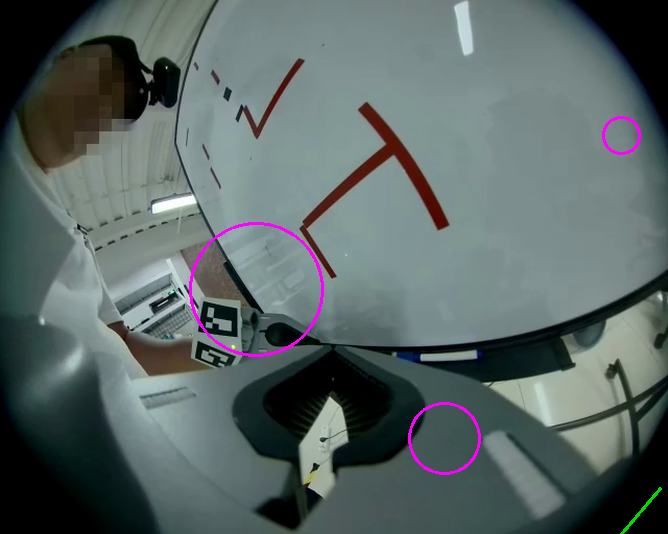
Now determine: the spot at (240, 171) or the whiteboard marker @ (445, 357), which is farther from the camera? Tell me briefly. Farther: the spot at (240, 171)
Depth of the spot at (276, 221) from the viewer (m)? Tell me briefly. The camera is 0.224 m from the spot at (276, 221).
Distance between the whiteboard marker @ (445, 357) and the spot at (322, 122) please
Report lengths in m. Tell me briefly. Estimated: 0.286 m.
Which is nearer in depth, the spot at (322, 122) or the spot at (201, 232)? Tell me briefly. I'd say the spot at (322, 122).
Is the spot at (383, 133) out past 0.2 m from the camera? No
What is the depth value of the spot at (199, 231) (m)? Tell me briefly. The depth is 2.741 m.
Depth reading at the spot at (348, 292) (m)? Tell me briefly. Close to 0.210 m.
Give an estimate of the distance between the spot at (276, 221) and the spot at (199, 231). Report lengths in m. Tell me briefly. It comes to 3.843 m.
